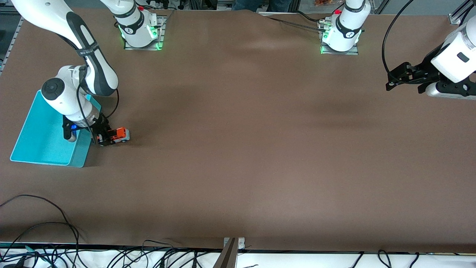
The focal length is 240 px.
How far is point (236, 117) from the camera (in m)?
1.13
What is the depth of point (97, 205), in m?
1.00
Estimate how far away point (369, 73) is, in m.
1.20
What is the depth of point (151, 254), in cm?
95.3
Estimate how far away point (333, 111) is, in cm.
114.0
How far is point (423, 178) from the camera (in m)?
1.05
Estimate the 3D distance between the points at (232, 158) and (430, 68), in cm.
74.3
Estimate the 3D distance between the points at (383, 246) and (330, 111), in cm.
59.9
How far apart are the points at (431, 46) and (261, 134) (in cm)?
102.2
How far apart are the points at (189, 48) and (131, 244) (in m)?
0.94
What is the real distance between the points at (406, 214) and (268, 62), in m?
0.91
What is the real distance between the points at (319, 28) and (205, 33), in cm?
60.2
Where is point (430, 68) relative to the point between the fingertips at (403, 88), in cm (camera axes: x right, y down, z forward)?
-2.9, -1.9, -13.0
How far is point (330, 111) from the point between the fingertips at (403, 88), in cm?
47.6
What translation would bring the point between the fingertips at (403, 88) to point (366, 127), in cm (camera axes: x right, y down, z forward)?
13.9, 9.6, 45.1
